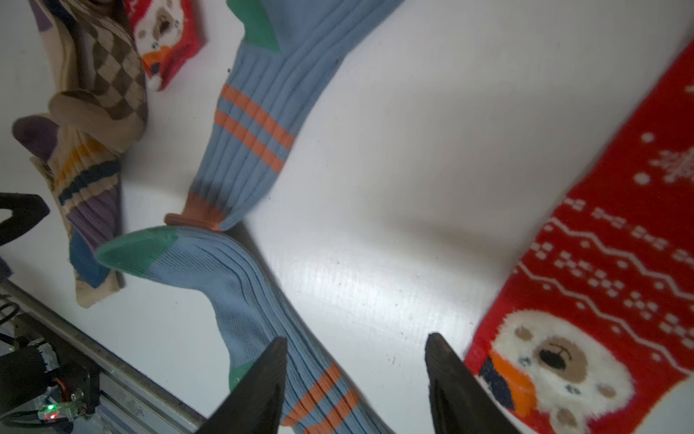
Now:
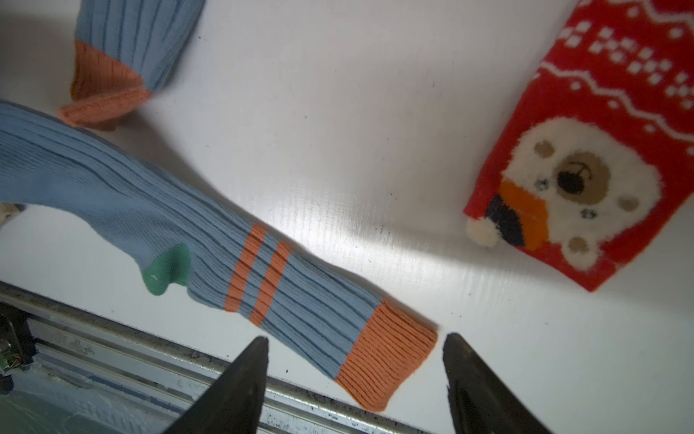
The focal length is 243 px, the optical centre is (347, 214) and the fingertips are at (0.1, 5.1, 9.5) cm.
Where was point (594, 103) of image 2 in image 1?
[564, 302]
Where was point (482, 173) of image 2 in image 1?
[476, 336]
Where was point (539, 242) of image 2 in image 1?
[528, 410]
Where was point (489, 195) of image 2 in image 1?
[483, 357]
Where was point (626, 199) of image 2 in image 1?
[604, 386]
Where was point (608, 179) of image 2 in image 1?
[585, 365]
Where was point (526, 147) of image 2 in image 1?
[509, 329]
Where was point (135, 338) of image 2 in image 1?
[179, 409]
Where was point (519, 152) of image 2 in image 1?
[503, 331]
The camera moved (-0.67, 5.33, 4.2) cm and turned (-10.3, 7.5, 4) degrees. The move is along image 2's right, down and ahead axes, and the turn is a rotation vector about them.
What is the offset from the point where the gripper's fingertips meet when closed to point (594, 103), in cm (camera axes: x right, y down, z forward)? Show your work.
In image 1: (564, 302)
Lens distortion: small, but non-square pixels can throw off triangulation
Depth by eye ≈ 9.8 cm
Right of the camera ≈ 10.0 cm
Down from the camera ≈ -4.2 cm
From the fingertips = (right, down, depth) - fingertips = (10.0, -4.2, 9.8) - (0.1, 5.1, 9.5) = (9.9, -9.3, 0.3) cm
Between the fingers? no
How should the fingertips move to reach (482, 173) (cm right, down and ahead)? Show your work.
In image 1: (476, 336)
Lens distortion: small, but non-square pixels can throw off triangulation
Depth by eye ≈ 12.0 cm
Right of the camera = (x - centre x) * depth / focal length = (482 - 347) * 12.0 / 243 = 6.7 cm
Down from the camera = (y - centre y) * depth / focal length = (173 - 214) * 12.0 / 243 = -2.0 cm
From the fingertips = (right, down, depth) - fingertips = (6.7, -2.0, 12.0) - (0.1, 5.1, 9.5) = (6.6, -7.1, 2.5) cm
Between the fingers? no
